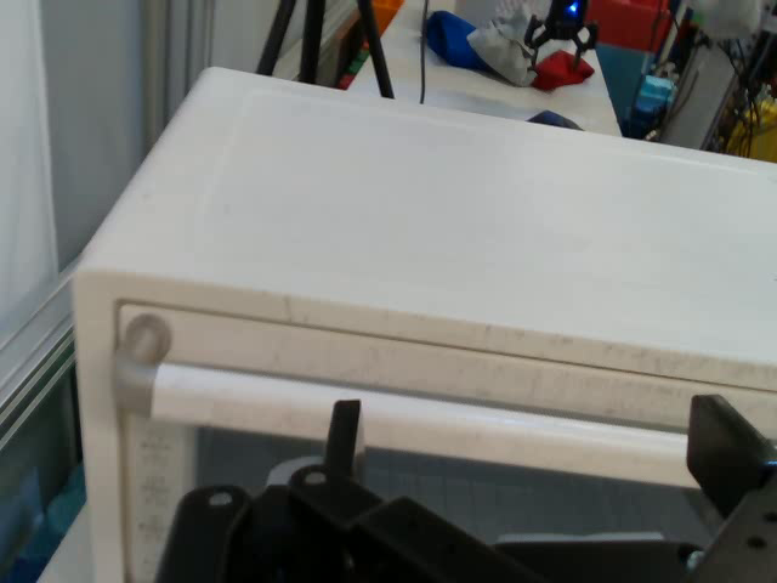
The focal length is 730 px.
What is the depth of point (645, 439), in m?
0.345
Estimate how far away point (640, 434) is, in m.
0.348
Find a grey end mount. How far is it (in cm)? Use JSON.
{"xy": [145, 352], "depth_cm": 33.8}
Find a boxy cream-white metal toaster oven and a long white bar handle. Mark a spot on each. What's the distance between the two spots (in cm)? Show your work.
Boxy cream-white metal toaster oven: pixel (461, 232), depth ≈ 44.5 cm
Long white bar handle: pixel (426, 419), depth ≈ 33.1 cm
Difference in the image plane ≈ 9.7 cm
Depth difference = 44.5 - 33.1 = 11.4 cm
Distance = √(difference in the image plane² + depth difference²) = √(9.7² + 11.4²) = 15.0 cm
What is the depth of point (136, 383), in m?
0.320
